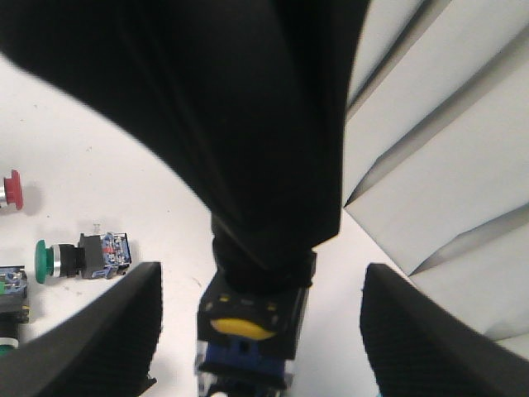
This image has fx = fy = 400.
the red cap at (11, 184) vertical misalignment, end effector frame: 5.4 centimetres down
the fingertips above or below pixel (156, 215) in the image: below
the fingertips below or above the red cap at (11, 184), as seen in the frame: below
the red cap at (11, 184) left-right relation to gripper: left
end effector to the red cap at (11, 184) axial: 25.3 centimetres
